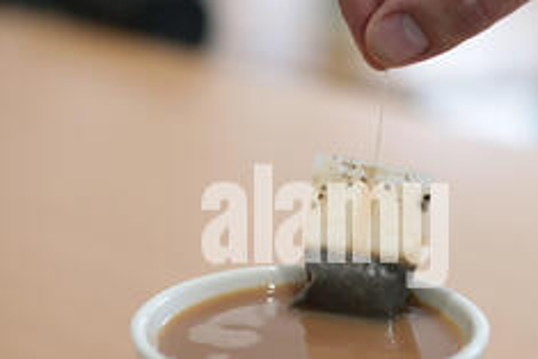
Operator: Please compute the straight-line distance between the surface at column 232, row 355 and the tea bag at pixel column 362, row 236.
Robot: Approx. 2.4in
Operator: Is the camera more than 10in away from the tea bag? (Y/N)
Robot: Y
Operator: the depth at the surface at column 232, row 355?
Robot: Approx. 21.6in
